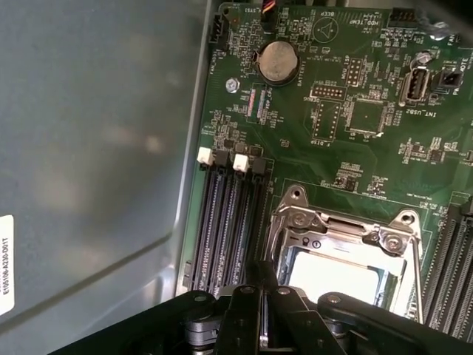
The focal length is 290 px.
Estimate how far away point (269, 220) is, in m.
0.164
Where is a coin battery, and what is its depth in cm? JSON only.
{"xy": [277, 61], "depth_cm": 14.8}
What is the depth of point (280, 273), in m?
0.160
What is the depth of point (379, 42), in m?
0.138
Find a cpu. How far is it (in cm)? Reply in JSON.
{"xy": [336, 279], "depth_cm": 14.9}
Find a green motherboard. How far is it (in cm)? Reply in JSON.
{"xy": [369, 155], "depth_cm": 14.5}
